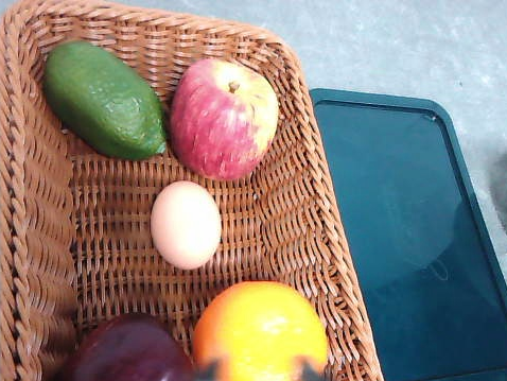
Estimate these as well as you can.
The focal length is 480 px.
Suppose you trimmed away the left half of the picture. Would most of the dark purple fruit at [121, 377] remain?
No
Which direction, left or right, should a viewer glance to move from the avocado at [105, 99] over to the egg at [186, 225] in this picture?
Right
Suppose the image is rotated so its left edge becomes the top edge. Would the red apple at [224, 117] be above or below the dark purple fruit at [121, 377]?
Below
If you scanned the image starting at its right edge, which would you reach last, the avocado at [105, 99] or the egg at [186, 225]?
The avocado
